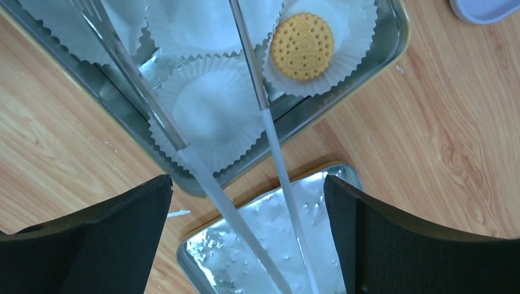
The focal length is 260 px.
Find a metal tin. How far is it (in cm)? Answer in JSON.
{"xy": [219, 267], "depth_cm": 26.5}
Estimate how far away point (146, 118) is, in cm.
18.0
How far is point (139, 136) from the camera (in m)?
0.16
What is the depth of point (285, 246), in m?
0.27
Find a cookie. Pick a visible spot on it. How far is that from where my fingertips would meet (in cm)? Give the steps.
Where the fingertips would meet: pixel (247, 180), depth ≈ 14.9 cm
Cookie: pixel (302, 45), depth ≈ 19.5 cm
Forward = object depth - fingertip depth = 19.5 - 14.9 = 4.6 cm
Right of the fingertips ≈ 3.9 cm
Down from the fingertips ≈ -9.3 cm
Straight-line distance = √(forward² + right² + down²) = √(4.6² + 3.9² + (-9.3)²) = 11.1 cm
